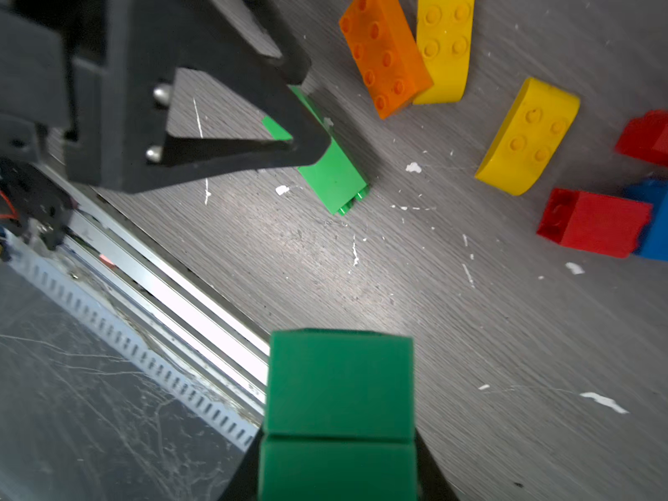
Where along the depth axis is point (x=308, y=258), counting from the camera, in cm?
24.5 cm, roughly.

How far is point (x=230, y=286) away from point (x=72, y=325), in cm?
The distance is about 20.6 cm.

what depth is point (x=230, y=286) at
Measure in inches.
It's roughly 10.6 in from the lens.

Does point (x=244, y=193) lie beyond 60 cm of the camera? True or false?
False

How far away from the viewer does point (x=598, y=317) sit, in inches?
I'd say 8.1 in.

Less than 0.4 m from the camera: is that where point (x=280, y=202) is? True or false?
True

